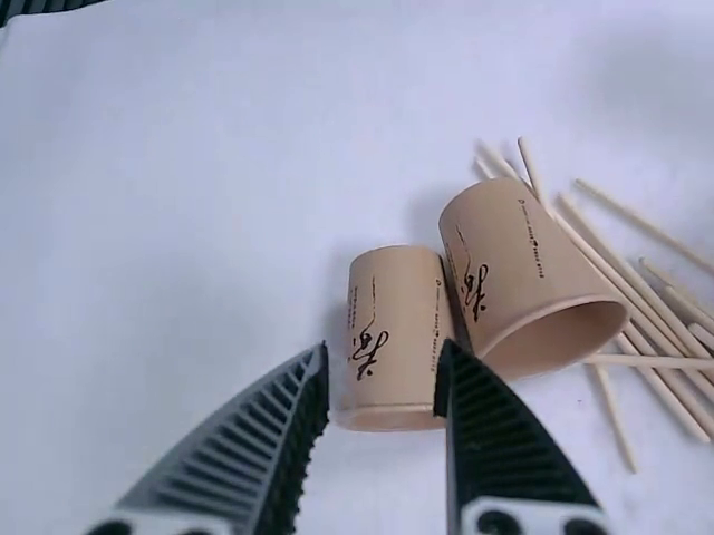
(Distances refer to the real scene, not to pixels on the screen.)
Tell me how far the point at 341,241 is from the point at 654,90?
20.2 cm

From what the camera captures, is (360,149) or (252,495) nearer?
(252,495)

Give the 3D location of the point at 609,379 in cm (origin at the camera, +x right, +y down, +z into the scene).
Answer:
(12.9, 5.8, 25.9)

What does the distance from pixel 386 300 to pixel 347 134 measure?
15.3cm

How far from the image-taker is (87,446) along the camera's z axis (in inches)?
13.29

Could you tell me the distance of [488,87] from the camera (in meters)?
0.321

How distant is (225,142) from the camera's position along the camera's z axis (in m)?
0.372

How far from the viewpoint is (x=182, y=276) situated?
0.352m

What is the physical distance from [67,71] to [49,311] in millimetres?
215

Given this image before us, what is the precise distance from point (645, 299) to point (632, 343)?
0.024 metres

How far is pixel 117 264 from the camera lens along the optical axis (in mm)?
371

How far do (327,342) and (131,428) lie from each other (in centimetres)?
14.5

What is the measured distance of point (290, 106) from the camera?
362 millimetres

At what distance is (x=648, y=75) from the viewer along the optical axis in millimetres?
294

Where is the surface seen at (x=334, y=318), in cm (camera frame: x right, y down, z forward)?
(-1.5, 3.2, 31.1)

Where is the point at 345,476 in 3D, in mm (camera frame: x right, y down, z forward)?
(-7, 118, 284)

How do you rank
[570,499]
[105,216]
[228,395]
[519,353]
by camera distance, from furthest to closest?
1. [105,216]
2. [228,395]
3. [519,353]
4. [570,499]

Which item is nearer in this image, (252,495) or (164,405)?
(252,495)

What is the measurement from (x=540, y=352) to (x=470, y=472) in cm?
18.5

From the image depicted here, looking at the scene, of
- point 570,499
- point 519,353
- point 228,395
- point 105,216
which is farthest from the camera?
point 105,216

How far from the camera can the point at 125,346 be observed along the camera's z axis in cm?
35.1

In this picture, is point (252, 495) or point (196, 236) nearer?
point (252, 495)

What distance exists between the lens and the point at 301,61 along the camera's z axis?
369 mm
